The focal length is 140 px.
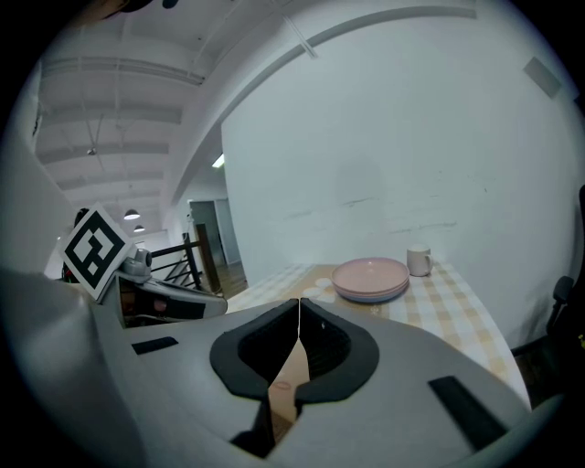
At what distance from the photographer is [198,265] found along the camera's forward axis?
3.166 m

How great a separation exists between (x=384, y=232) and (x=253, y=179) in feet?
2.815

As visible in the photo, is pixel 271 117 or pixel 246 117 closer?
pixel 271 117

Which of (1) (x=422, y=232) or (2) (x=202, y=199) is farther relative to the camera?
(2) (x=202, y=199)

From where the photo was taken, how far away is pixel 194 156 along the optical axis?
1470 mm

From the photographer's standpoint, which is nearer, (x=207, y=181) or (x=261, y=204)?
(x=261, y=204)

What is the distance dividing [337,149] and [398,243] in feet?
1.614

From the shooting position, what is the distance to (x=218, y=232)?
427.4 centimetres

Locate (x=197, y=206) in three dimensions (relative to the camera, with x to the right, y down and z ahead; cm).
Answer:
(-321.6, -83.9, 381.4)

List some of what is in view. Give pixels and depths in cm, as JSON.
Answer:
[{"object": "white mug", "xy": [419, 260], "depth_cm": 35.6}]

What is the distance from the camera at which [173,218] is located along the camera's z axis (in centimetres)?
326.5

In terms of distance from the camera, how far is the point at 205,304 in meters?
0.121

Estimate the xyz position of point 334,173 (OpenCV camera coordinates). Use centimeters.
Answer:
(16.5, -27.4, 60.1)

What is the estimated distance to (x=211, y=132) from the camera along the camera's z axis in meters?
1.160

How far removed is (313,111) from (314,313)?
84.8cm

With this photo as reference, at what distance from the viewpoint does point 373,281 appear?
413mm

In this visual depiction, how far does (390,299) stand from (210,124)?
6.301 ft

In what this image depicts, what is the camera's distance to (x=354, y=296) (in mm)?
334
